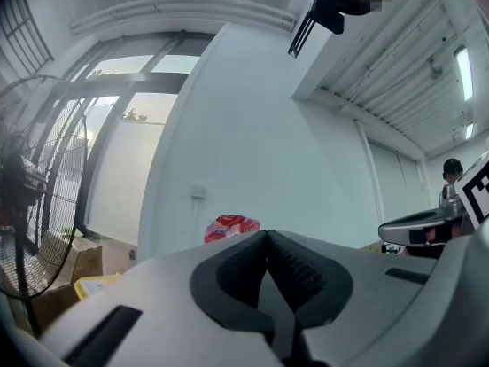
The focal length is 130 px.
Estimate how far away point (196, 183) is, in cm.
90.0
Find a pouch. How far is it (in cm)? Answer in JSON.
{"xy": [231, 227], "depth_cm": 46.2}
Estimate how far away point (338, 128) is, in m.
1.65
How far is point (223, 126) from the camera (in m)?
1.12
